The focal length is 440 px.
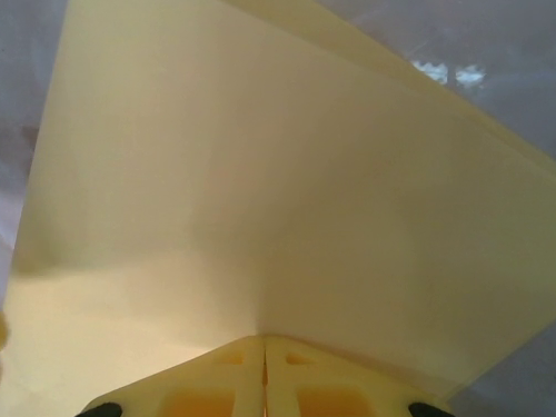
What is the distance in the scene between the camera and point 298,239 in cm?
7.5

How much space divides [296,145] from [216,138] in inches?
0.60

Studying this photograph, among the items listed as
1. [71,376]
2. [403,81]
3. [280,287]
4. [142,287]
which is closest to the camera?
[403,81]

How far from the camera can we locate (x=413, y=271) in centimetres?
6.8

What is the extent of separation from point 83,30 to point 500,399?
0.100 metres

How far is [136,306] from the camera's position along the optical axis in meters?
0.106

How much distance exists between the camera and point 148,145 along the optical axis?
0.084 m

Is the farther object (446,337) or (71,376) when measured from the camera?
(71,376)

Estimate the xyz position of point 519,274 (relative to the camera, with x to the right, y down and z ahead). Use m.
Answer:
(0.034, 0.009, 0.062)

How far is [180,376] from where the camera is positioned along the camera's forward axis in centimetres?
7.3

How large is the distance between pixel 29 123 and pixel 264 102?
2.91 inches

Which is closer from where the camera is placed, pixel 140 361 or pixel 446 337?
pixel 446 337

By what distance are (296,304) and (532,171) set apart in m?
0.044

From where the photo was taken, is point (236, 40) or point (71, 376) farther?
point (71, 376)

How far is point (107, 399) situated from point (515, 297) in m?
0.062

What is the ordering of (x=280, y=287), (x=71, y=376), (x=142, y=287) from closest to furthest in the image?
(x=280, y=287), (x=142, y=287), (x=71, y=376)

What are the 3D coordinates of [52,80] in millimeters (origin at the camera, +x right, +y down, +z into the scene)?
(-52, -30, 98)

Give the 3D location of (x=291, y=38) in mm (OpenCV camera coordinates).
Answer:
(2, -25, 64)

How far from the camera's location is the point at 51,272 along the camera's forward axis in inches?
4.77

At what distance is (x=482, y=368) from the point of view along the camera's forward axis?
2.78 inches

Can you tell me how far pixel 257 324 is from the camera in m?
0.088

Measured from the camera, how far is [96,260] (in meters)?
0.107
